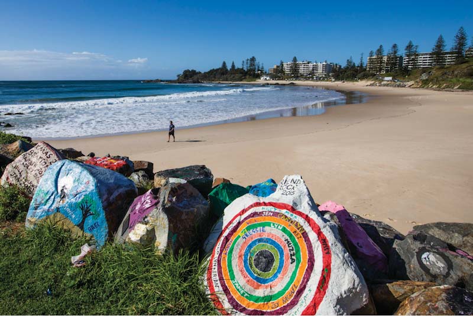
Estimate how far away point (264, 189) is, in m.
4.027
